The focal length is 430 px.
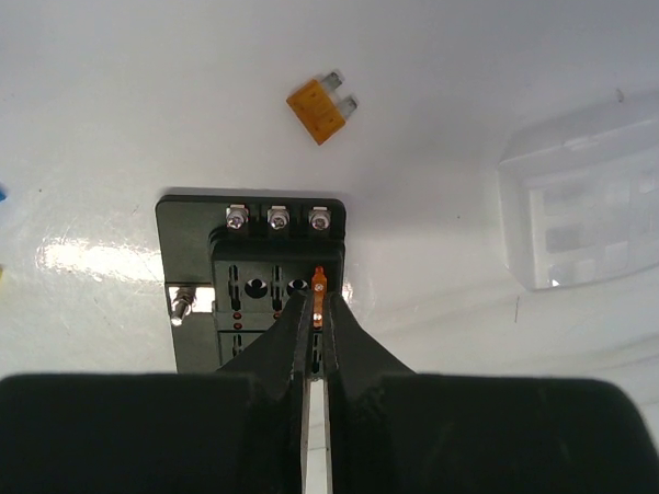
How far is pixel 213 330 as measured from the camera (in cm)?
17.9

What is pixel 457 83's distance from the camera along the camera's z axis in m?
0.145

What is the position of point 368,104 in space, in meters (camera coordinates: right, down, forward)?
(0.013, -0.049, 0.147)

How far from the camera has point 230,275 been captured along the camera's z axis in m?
0.153

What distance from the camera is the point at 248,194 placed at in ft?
0.524

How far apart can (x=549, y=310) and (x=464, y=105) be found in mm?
100

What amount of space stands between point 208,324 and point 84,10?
0.118m

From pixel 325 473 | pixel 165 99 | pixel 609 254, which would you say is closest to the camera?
pixel 165 99

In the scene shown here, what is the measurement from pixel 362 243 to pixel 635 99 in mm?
109

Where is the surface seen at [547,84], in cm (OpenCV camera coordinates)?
(7.4, -5.5, 14.7)

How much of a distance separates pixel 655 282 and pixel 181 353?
8.15 inches

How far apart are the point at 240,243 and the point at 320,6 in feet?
0.268

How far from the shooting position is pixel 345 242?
17.0 centimetres

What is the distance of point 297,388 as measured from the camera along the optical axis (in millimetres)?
68

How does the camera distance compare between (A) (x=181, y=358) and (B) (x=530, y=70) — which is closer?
(B) (x=530, y=70)

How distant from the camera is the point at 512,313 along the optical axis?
7.44 inches

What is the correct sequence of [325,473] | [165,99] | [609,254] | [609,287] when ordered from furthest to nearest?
[325,473]
[609,287]
[609,254]
[165,99]

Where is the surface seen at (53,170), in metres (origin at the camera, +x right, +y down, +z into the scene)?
(-0.099, -0.028, 0.152)

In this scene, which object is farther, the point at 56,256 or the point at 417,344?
the point at 417,344

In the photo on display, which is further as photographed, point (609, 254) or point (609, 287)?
point (609, 287)

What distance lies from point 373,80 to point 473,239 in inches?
2.88

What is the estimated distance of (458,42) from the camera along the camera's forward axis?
0.140m

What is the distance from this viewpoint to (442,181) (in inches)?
6.32
